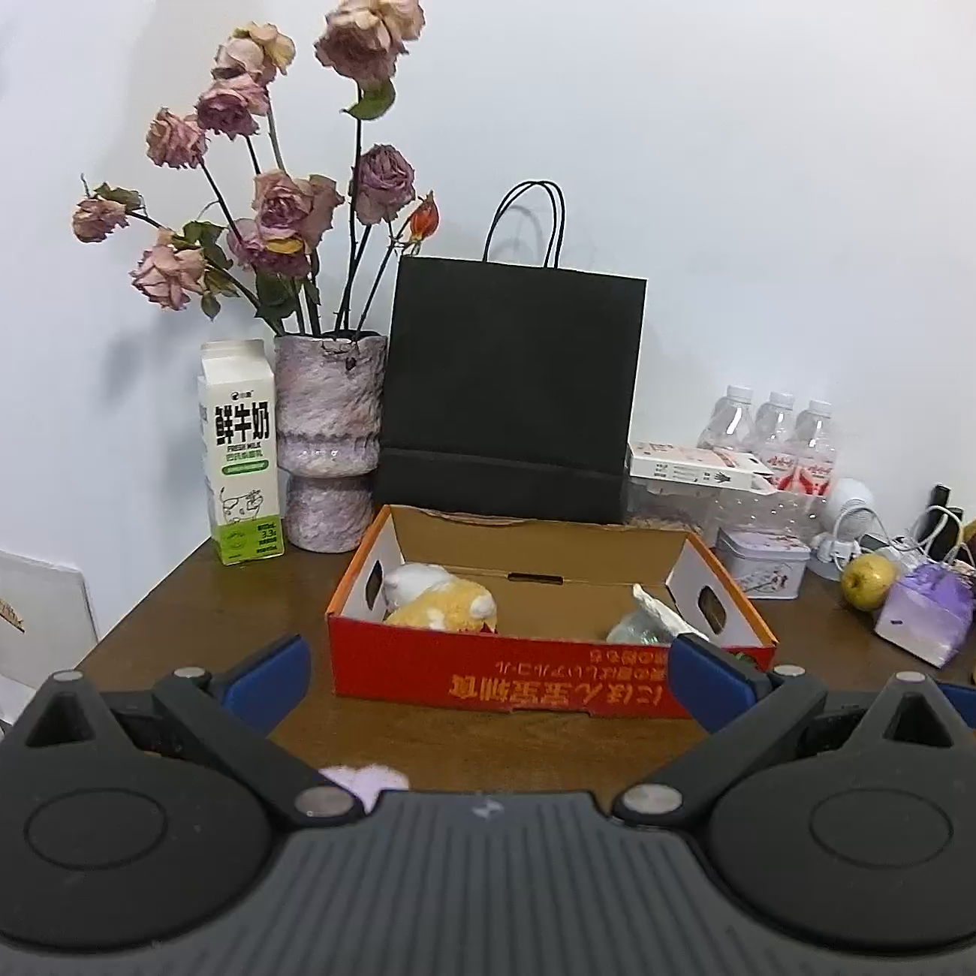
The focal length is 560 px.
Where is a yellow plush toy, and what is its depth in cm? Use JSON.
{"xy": [456, 604], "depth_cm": 43.1}
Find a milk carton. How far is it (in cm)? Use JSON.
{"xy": [236, 384], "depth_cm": 51.0}
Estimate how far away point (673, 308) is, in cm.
62.5
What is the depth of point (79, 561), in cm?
76.6
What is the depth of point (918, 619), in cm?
46.3
